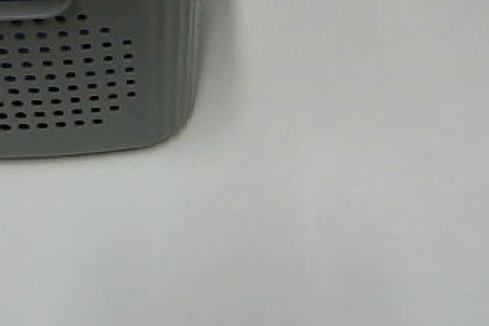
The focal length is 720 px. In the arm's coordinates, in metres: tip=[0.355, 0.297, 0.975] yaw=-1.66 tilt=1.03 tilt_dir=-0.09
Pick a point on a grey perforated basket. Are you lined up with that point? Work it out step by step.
Grey perforated basket: pixel (0, 77)
Where the gripper would land, going straight down: below the picture
Gap right in the picture ≈ -0.108 m
Gap up in the picture ≈ 0.202 m
Picture right, in the arm's axes = (cos(yaw), sin(yaw)) = (cos(-1.66), sin(-1.66)) = (-0.089, -0.996)
Picture up, in the arm's axes = (-sin(yaw), cos(yaw)) = (0.996, -0.089)
Move = gap right · picture right + gap up · picture up = -0.108 · (-0.089, -0.996) + 0.202 · (0.996, -0.089) = (0.211, 0.090) m
Goal = tip + move = (0.355, 0.297) + (0.211, 0.090) = (0.566, 0.387) m
Distance to move = √(0.211² + 0.090²) = 0.229 m
Lined up (within 0.02 m)? 0.229 ≥ 0.02, so no
